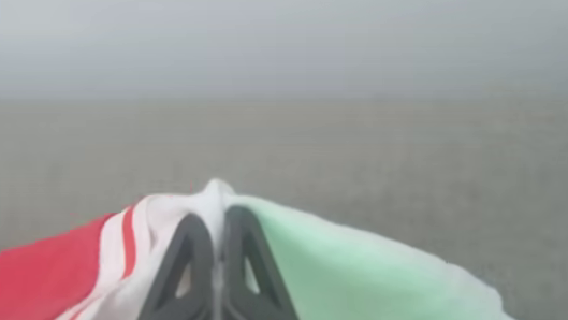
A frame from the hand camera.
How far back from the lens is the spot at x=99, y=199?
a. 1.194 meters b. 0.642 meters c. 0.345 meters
c
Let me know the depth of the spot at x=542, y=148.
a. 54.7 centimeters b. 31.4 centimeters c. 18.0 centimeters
b
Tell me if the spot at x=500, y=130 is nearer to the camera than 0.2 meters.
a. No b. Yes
a
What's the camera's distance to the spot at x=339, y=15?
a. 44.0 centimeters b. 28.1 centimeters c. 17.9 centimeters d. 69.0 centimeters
a
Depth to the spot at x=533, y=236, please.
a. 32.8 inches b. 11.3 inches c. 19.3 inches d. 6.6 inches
b
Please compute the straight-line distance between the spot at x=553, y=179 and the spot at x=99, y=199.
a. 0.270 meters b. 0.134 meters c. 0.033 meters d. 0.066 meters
a
